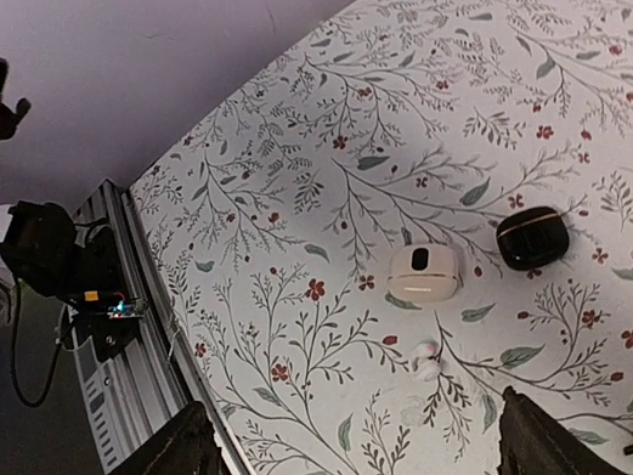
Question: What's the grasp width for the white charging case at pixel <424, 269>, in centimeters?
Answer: 5.1 cm

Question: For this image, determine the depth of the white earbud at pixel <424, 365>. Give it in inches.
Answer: 10.9 in

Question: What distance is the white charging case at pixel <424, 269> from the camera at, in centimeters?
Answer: 29.6 cm

